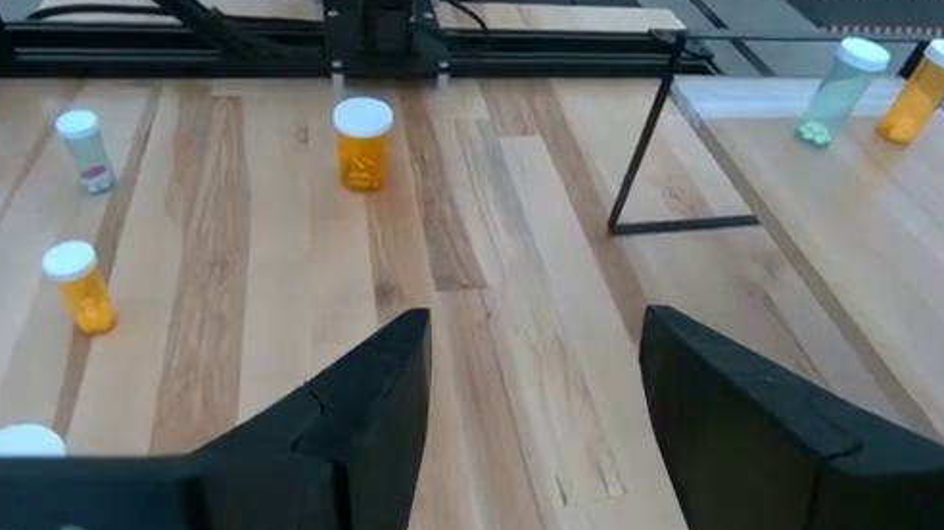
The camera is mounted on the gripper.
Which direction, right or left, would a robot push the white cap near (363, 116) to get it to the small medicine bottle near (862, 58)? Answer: right
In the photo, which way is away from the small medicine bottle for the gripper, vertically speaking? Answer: down
